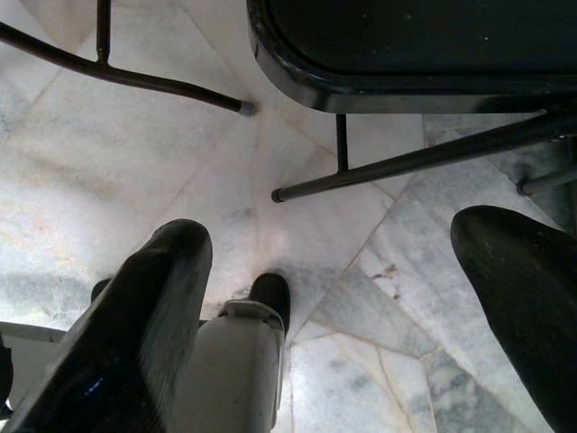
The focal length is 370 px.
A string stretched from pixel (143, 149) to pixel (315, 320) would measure 42.4 cm.
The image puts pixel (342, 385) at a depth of 61.8 cm.
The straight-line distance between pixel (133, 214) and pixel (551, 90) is 60.4 cm.
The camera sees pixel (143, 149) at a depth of 64.2 cm.
